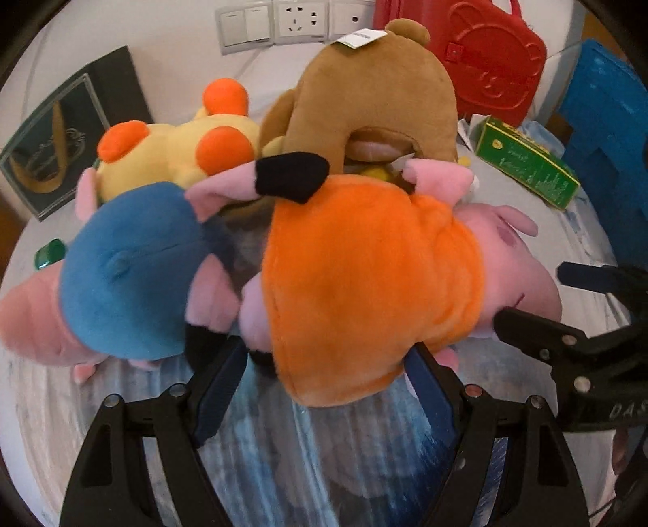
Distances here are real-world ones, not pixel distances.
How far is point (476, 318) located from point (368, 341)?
57 millimetres

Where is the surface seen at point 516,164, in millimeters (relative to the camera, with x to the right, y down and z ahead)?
(252, -143, 226)

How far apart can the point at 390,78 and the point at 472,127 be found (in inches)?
10.04

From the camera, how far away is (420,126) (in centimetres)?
10.0

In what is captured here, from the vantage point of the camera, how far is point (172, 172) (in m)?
0.137

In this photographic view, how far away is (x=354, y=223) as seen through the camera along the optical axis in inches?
3.47

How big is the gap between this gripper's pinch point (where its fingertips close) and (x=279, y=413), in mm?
56

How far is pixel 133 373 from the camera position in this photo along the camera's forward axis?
134 mm

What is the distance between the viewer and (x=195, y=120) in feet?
0.496

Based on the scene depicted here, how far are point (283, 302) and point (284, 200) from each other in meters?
0.044

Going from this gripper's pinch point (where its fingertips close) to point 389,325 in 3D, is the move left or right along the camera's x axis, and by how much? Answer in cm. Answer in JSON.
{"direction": "right", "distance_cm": 2.4}

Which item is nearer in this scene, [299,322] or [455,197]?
[299,322]

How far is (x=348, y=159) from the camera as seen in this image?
0.123 meters

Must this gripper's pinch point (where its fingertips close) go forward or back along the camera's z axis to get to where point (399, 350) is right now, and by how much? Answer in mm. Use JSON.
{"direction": "back", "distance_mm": 38}

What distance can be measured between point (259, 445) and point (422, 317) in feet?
0.397

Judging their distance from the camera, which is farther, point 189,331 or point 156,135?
point 156,135

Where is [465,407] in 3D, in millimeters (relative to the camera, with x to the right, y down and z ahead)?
(48, 44, 65)

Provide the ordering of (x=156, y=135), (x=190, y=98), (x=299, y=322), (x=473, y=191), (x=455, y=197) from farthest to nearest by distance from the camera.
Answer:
1. (x=190, y=98)
2. (x=473, y=191)
3. (x=156, y=135)
4. (x=455, y=197)
5. (x=299, y=322)

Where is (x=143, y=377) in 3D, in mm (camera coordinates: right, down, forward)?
(-130, 74, 135)

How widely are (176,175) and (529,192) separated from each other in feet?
1.271

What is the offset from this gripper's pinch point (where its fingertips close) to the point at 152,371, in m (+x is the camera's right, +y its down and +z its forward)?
(-0.120, 0.034, 0.006)

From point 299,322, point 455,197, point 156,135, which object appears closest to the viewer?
point 299,322

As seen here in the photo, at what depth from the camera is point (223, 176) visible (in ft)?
0.315

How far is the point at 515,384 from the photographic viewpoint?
133 mm

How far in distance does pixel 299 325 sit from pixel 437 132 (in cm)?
11.3

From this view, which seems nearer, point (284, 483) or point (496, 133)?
point (284, 483)

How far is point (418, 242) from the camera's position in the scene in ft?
0.287
